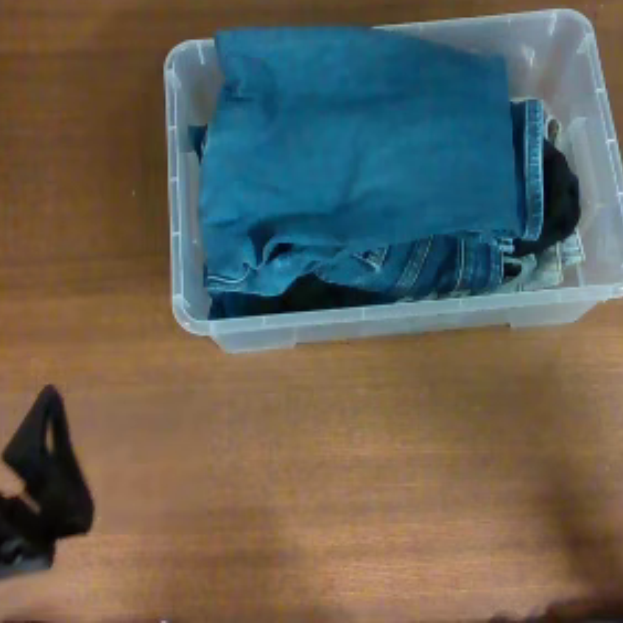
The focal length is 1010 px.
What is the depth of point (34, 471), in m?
0.54
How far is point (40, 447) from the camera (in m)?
0.53
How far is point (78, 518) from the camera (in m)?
0.55
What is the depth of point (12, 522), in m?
0.52
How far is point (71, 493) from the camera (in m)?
0.55
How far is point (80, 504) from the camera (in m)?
0.55
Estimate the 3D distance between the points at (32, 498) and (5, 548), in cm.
2.9
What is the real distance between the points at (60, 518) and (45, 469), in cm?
3.6
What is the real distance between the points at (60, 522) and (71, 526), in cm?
0.7
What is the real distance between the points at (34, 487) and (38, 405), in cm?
5.3
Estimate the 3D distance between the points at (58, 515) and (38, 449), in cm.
4.9
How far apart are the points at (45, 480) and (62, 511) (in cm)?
2.6
